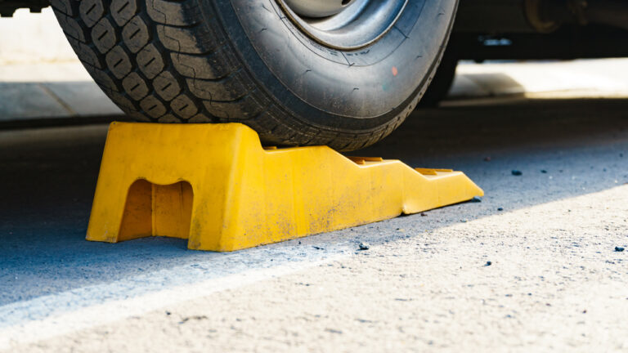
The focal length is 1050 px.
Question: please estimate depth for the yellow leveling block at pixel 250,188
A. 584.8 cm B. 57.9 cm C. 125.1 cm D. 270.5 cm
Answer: C

